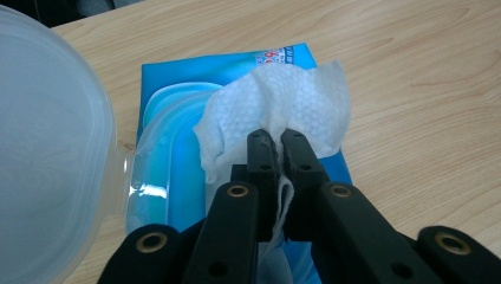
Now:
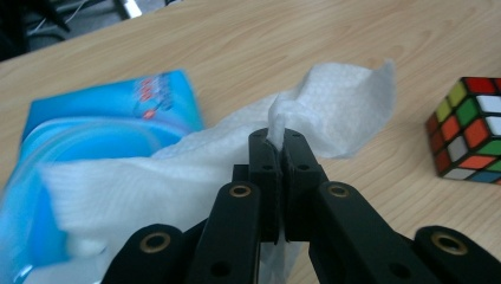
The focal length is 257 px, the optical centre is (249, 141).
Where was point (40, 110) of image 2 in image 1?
[155, 74]
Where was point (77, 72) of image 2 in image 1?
[160, 35]
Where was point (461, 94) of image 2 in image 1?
out of view
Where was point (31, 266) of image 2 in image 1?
hidden
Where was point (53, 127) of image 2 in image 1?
[174, 93]
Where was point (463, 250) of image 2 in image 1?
on the gripper
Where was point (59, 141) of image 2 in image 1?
[183, 110]
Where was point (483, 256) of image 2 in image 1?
on the gripper
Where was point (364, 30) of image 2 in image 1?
[489, 14]
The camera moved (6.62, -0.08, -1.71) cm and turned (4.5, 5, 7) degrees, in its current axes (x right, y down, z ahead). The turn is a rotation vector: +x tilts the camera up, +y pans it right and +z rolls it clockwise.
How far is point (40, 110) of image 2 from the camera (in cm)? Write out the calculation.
Same point in image 1: (155, 74)
Lens distortion: small
Corrected for the turn = (155, 74) rotated by (-4.5, -5, -7) degrees = (124, 107)
Parallax in x = 124 − 40 = 84 px
Pixels from centre = 124 − 249 = -125 px
Depth = (focal length × move right − pixels from centre × move ahead) / parallax = (257 × 6.62 − (-125) × (-1.71)) / 84 = (1701.34 − 213.75) / 84 = 1487.59 / 84 = 17.7 cm
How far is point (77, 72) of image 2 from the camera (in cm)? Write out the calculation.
Same point in image 1: (160, 35)
Lens distortion: small
Corrected for the turn = (160, 35) rotated by (-4.5, -5, -7) degrees = (126, 67)
Parallax in x = 126 − 77 = 49 px
Pixels from centre = 126 − 249 = -123 px
Depth = (focal length × move right − pixels from centre × move ahead) / parallax = (257 × 6.62 − (-123) × (-1.71)) / 49 = (1701.34 − 210.33) / 49 = 1491.01 / 49 = 30.4 cm
